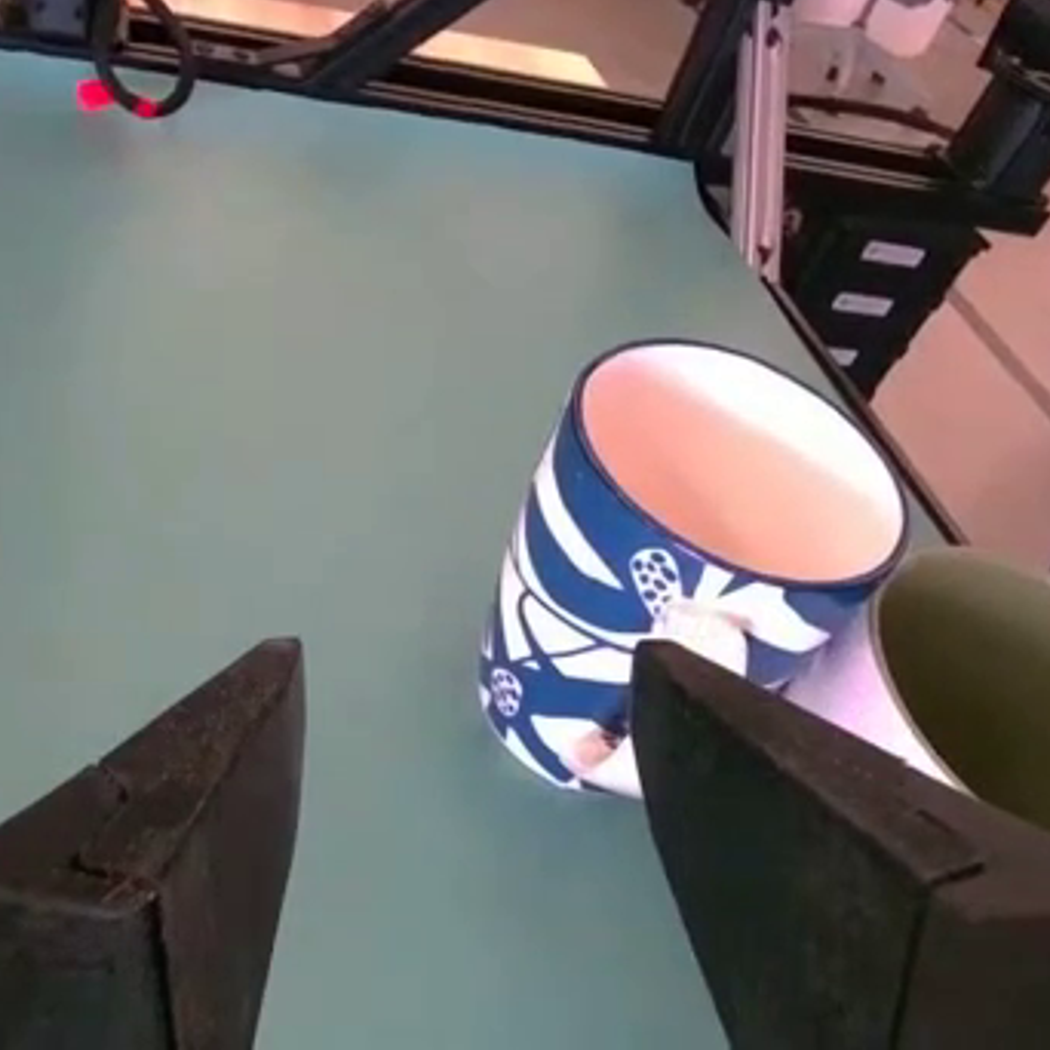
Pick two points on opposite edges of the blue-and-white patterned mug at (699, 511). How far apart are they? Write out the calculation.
Real size ≈ 12.4 cm
Edges: (494, 727), (812, 394)
Size in pixels = √((812 - 494)² + (727 - 394)²) = 460 px
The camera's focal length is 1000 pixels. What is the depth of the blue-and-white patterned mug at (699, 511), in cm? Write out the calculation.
Distance = focal length · real size / size in pixels = 1000 · 12.4 / 460 = 27.0 cm
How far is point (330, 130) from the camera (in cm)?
52.5
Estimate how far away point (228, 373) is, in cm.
37.3
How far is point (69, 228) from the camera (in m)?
0.414
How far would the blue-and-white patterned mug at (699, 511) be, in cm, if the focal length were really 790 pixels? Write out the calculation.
Distance = focal length · real size / size in pixels = 790 · 12.4 / 460 = 21.3 cm
